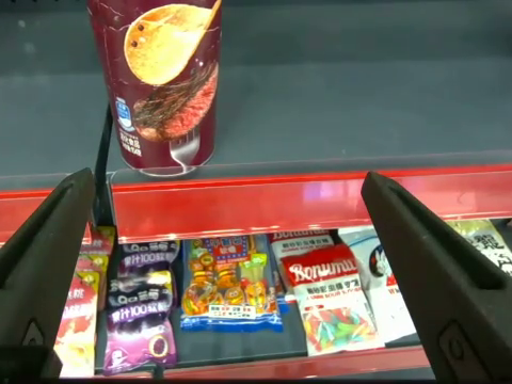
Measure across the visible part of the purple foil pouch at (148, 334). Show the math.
Real size ~ 9.6 cm
Opposite edges: (108, 340), (171, 332)
Size in the image = sqrt((171 - 108)**2 + (340 - 332)**2) = 64 px
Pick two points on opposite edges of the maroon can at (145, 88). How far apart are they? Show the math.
Real size ~ 5.6 cm
Opposite edges: (107, 88), (216, 88)
Size in the image = 216 - 107 = 109 px
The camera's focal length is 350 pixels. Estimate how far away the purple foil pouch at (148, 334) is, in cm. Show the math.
Distance = focal length * real size / size in the image = 350 * 9.6 / 64 = 52.5 cm
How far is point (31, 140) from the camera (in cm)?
23.6
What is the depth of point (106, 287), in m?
0.580
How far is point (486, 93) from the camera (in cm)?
28.9
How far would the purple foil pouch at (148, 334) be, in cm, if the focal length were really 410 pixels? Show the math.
Distance = focal length * real size / size in the image = 410 * 9.6 / 64 = 61.5 cm
